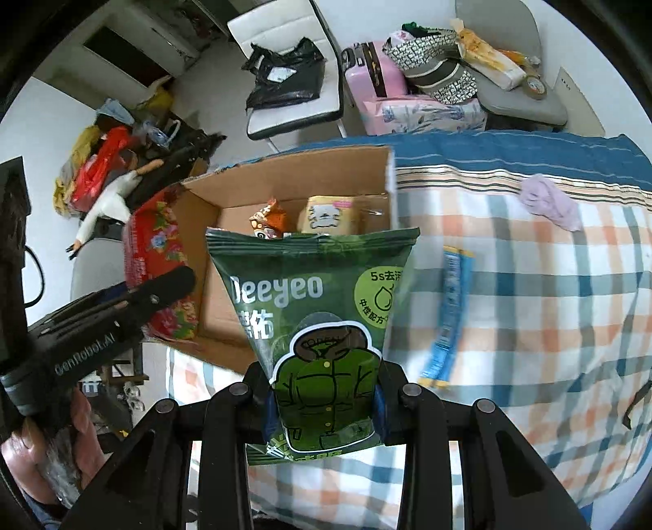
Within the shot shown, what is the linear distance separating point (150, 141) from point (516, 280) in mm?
2355

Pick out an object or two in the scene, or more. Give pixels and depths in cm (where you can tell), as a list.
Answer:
- lilac cloth [548, 202]
- white chair [293, 121]: 86.9 cm
- yellow pack [330, 216]: 31.3 cm
- green deeyeo pouch [316, 322]: 7.8 cm
- plaid cloth [550, 285]
- orange snack bag [267, 220]: 35.0 cm

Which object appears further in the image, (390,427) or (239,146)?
(239,146)

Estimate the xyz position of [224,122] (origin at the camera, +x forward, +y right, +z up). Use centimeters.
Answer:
(174.9, -86.5, 134.8)

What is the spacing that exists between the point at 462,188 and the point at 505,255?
0.11 metres

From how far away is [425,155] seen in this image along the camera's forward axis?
0.33 metres

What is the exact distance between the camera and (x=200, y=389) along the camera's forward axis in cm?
40.0

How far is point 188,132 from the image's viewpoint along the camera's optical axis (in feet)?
5.23

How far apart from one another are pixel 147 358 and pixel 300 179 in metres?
2.05

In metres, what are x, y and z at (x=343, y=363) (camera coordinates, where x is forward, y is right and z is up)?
(0.082, 0.007, -0.029)

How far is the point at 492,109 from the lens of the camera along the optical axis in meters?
0.62

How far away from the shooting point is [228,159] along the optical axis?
5.241ft

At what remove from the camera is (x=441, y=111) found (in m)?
0.75

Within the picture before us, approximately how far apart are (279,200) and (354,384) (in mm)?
372

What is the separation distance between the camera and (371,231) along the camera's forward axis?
344 mm

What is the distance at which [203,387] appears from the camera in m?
0.40

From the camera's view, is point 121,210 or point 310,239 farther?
point 121,210

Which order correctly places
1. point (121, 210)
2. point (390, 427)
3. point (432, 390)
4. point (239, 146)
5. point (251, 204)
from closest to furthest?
point (390, 427) < point (432, 390) < point (251, 204) < point (121, 210) < point (239, 146)
